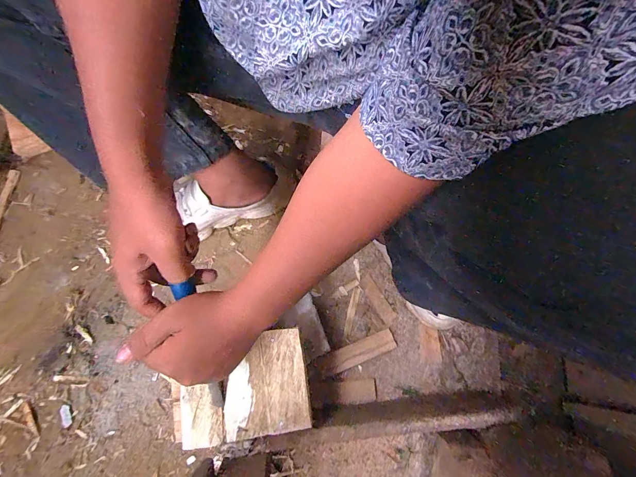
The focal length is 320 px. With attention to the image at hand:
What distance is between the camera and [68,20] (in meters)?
0.241

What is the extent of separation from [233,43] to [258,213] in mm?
337

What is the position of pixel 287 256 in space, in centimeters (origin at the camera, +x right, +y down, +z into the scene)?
(-2.8, 1.7, 28.7)

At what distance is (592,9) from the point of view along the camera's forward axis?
125 mm

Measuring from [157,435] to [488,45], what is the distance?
63.9cm

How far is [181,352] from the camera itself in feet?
0.990

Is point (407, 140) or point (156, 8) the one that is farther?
point (156, 8)

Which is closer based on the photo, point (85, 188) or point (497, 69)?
point (497, 69)

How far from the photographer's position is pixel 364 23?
21.8 centimetres

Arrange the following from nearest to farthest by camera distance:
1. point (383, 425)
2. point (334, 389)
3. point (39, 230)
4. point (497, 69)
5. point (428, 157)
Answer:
1. point (497, 69)
2. point (428, 157)
3. point (383, 425)
4. point (334, 389)
5. point (39, 230)

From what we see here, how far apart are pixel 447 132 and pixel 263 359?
1.120 ft

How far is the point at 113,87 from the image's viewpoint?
24.7 cm

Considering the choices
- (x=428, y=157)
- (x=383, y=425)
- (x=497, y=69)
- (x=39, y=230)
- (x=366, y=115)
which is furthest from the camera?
(x=39, y=230)

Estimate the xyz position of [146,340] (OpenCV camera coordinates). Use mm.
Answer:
(-162, 97, 300)

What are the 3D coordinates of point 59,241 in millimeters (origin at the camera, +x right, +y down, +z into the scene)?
(-480, 6, 588)

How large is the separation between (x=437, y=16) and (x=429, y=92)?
3.8 cm

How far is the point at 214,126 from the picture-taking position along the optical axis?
1.471ft

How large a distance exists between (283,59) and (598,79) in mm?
198

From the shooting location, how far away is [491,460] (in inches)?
15.18

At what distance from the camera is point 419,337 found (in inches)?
21.62

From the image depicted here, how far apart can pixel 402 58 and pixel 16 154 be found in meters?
0.766

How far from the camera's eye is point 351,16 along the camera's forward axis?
0.727ft

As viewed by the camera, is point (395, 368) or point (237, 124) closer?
point (395, 368)
